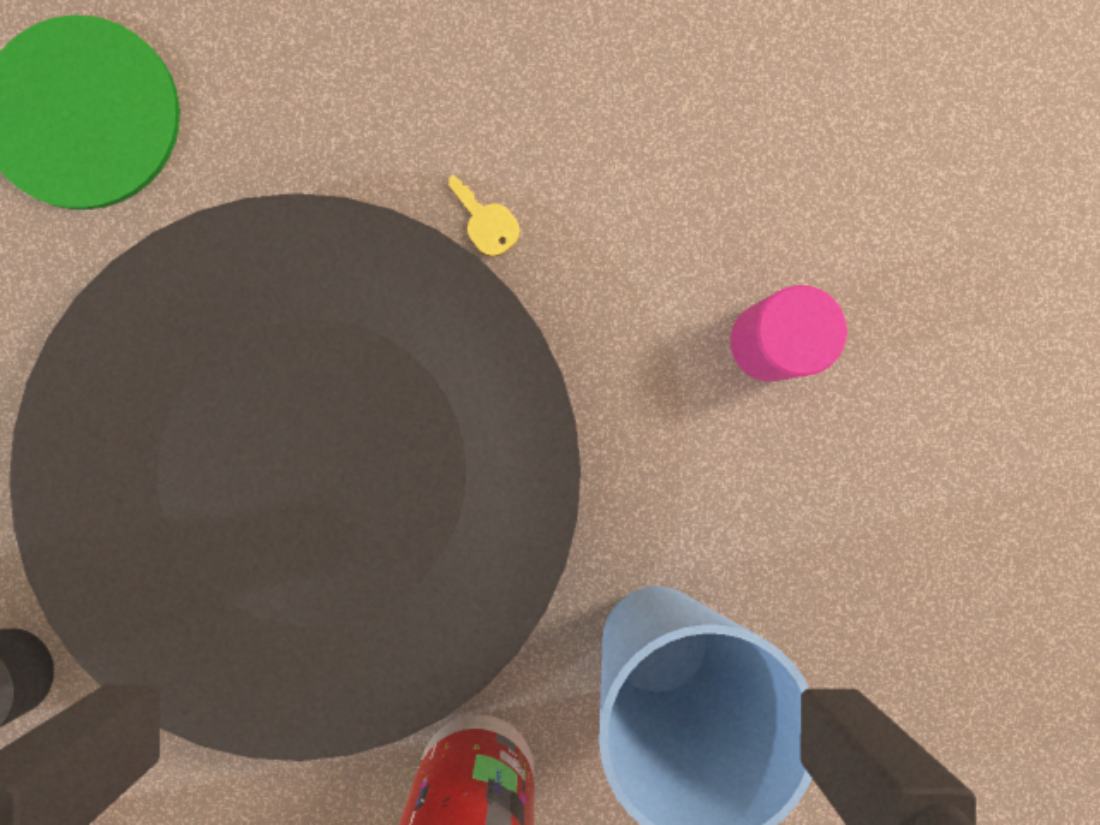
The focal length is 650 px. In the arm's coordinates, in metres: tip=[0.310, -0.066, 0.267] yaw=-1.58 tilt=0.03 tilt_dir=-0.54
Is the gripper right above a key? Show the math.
Key: pixel (487, 222)
Spot straight below the gripper: (516, 530)
Offset right in the picture ≈ -0.016 m
Offset up in the picture ≈ 0.151 m
Picture right, in the arm's axes = (cos(yaw), sin(yaw)) = (cos(-1.58), sin(-1.58)) = (-0.009, -1.000)
Picture up, in the arm's axes = (-sin(yaw), cos(yaw)) = (1.000, -0.009)
Move = offset right · picture right + offset up · picture up = -0.016 · (-0.009, -1.000) + 0.151 · (1.000, -0.009) = (0.151, 0.015) m
Goal = tip + move = (0.310, -0.066) + (0.151, 0.015) = (0.461, -0.051) m
Distance to move = √(0.151² + 0.015²) = 0.152 m
Lined up (within 0.02 m)? 0.152 ≥ 0.02, so no
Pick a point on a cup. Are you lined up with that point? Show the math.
Cup: pixel (696, 715)
Spot straight below the gripper: (516, 530)
Offset right in the picture ≈ 0.084 m
Offset up in the picture ≈ -0.080 m
Picture right, in the arm's axes = (cos(yaw), sin(yaw)) = (cos(-1.58), sin(-1.58)) = (-0.009, -1.000)
Picture up, in the arm's axes = (-sin(yaw), cos(yaw)) = (1.000, -0.009)
Move = offset right · picture right + offset up · picture up = 0.084 · (-0.009, -1.000) + (-0.080) · (1.000, -0.009) = (-0.081, -0.083) m
Goal = tip + move = (0.310, -0.066) + (-0.081, -0.083) = (0.229, -0.149) m
Distance to move = √((-0.081)² + (-0.083)²) = 0.116 m
Lined up (within 0.02 m)? 0.116 ≥ 0.02, so no
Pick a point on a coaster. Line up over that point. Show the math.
Coaster: pixel (85, 112)
Spot straight below the gripper: (516, 530)
Offset right in the picture ≈ -0.215 m
Offset up in the picture ≈ 0.201 m
Picture right, in the arm's axes = (cos(yaw), sin(yaw)) = (cos(-1.58), sin(-1.58)) = (-0.009, -1.000)
Picture up, in the arm's axes = (-sin(yaw), cos(yaw)) = (1.000, -0.009)
Move = offset right · picture right + offset up · picture up = -0.215 · (-0.009, -1.000) + 0.201 · (1.000, -0.009) = (0.203, 0.213) m
Goal = tip + move = (0.310, -0.066) + (0.203, 0.213) = (0.513, 0.147) m
Distance to move = √(0.203² + 0.213²) = 0.294 m
Already lined up (within 0.02 m)? 0.294 ≥ 0.02, so no
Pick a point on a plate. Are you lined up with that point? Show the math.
Plate: pixel (296, 475)
Spot straight below the gripper: (516, 530)
Offset right in the picture ≈ -0.108 m
Offset up in the picture ≈ 0.024 m
Picture right, in the arm's axes = (cos(yaw), sin(yaw)) = (cos(-1.58), sin(-1.58)) = (-0.009, -1.000)
Picture up, in the arm's axes = (-sin(yaw), cos(yaw)) = (1.000, -0.009)
Move = offset right · picture right + offset up · picture up = -0.108 · (-0.009, -1.000) + 0.024 · (1.000, -0.009) = (0.025, 0.108) m
Goal = tip + move = (0.310, -0.066) + (0.025, 0.108) = (0.335, 0.042) m
Distance to move = √(0.025² + 0.108²) = 0.111 m
Lined up (within 0.02 m)? 0.111 ≥ 0.02, so no
